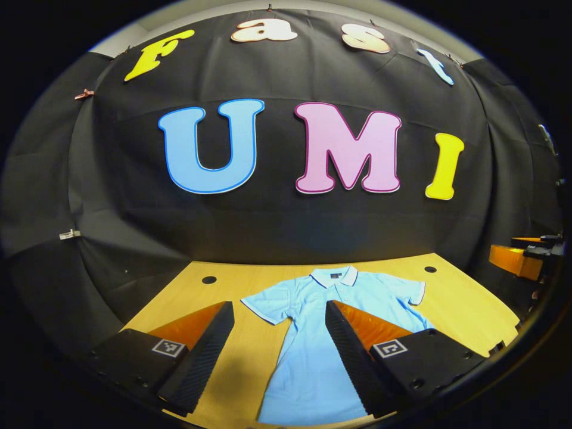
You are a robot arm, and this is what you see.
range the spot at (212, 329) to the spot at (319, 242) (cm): 57.0
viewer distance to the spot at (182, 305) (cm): 43.6
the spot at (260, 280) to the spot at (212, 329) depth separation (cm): 50.6
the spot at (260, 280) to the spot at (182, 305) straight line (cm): 27.3
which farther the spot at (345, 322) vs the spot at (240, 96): spot at (240, 96)
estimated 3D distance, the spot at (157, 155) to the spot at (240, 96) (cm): 33.0
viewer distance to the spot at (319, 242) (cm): 64.0
